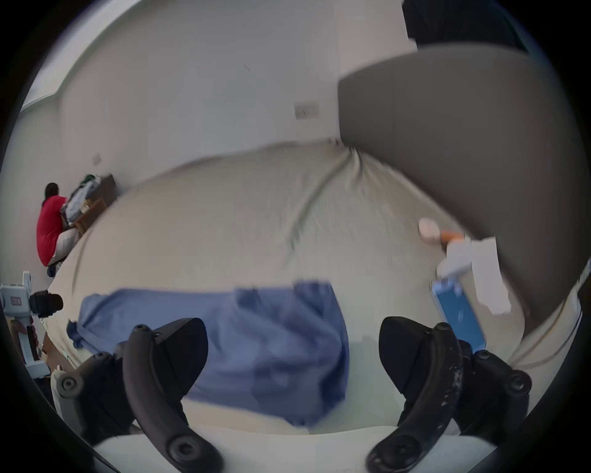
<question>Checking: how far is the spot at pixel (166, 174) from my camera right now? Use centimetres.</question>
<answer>109.6</answer>
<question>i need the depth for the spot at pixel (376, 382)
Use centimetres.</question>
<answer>15.8</answer>
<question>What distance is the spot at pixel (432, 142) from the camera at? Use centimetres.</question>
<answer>37.3</answer>
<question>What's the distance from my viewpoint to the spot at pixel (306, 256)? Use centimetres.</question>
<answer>33.7</answer>
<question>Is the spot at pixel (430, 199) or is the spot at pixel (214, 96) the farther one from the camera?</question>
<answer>spot at pixel (214, 96)</answer>
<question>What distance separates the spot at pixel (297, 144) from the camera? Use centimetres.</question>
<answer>118.4</answer>
